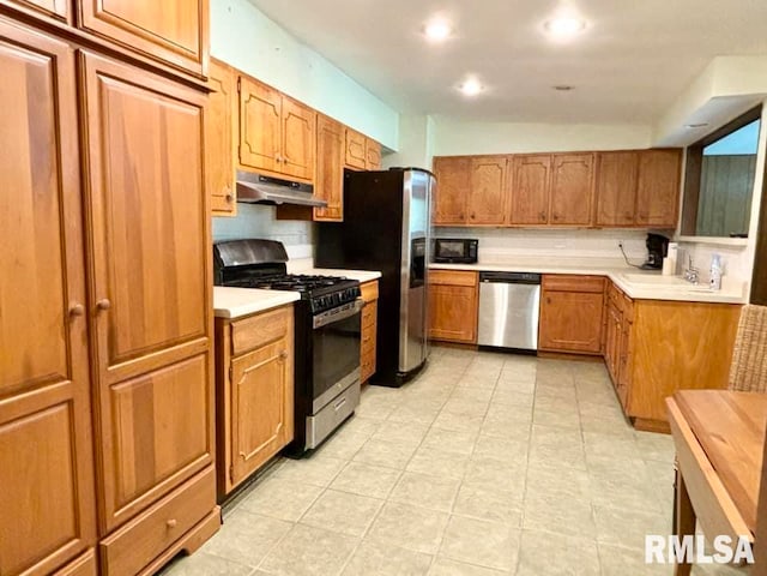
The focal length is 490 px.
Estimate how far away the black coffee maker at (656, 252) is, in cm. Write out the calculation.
Edge pixels: (659, 232), (652, 268)
Real span ≈ 35.5 cm
Apparent span = √((659 - 652)² + (268 - 232)²) = 37 px
Distance = focal length · real span / apparent span = 490 · 35.5 / 37 = 470.1 cm
